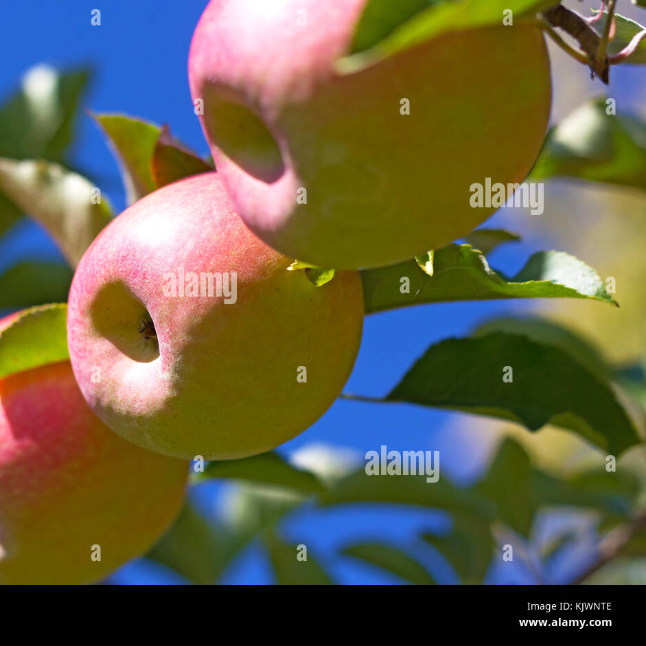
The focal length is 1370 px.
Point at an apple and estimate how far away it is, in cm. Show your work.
Position in the image: (206, 328)
Endpoints: (77, 266), (337, 395)
Size in the image = √((337 − 77)² + (395 − 266)²) = 290 px
True size ≈ 7.4 cm
Depth = focal length × true size ÷ size in the image = 1370 × 7.4 ÷ 290 = 35.0 cm
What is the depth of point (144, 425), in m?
0.36
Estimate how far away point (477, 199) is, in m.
0.31
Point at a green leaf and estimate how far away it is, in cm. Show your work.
Position in the image: (479, 279)
Endpoints: (363, 283), (598, 277)
Size in the image = √((598 − 363)² + (283 − 277)²) = 235 px
True size ≈ 6.2 cm
Depth = focal length × true size ÷ size in the image = 1370 × 6.2 ÷ 235 = 36.1 cm
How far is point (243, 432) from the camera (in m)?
0.35
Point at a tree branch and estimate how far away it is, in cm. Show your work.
Position in the image: (581, 37)
Endpoints: (553, 6), (607, 84)
Size in the image = √((607 − 553)² + (84 − 6)²) = 95 px
True size ≈ 2.2 cm
Depth = focal length × true size ÷ size in the image = 1370 × 2.2 ÷ 95 = 31.7 cm
